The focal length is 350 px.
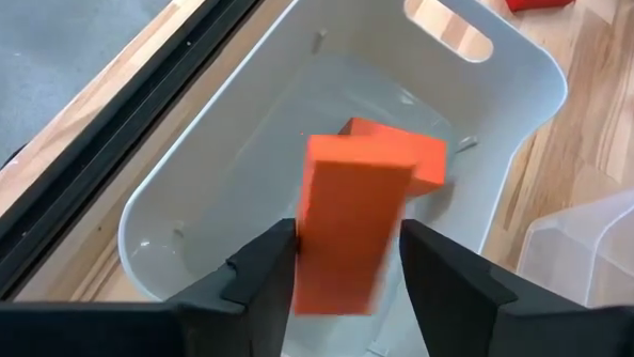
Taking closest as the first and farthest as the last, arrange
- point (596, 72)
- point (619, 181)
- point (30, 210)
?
point (30, 210) < point (619, 181) < point (596, 72)

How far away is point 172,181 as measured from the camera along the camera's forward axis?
131 mm

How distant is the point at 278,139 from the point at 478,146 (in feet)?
0.429

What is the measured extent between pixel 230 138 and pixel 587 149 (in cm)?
29.7

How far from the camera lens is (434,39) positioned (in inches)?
8.11

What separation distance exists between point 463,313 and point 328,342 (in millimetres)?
137

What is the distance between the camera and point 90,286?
17.1 cm

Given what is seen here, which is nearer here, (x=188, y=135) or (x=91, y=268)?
(x=188, y=135)

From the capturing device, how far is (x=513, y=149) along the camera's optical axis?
18.7cm

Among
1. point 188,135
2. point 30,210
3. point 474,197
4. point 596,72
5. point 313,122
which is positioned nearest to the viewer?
point 188,135

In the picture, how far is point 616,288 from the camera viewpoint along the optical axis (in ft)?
0.839

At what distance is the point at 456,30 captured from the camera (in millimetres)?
284

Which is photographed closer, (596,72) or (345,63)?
(345,63)

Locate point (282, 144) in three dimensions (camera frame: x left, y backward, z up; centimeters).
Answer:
(2.1, -21.3, 2.1)

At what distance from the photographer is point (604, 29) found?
34.0cm

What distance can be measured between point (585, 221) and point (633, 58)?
0.233 m

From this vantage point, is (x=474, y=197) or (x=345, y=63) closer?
(x=474, y=197)

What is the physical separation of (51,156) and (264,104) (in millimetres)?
112

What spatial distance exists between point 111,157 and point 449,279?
0.176 metres

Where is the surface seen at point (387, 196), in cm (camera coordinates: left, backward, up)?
(-1.8, -8.9, -0.5)

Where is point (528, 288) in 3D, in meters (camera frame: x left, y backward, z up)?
(-0.041, -0.065, -0.021)

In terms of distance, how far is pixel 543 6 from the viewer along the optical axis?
0.320 m

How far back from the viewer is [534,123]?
186 mm
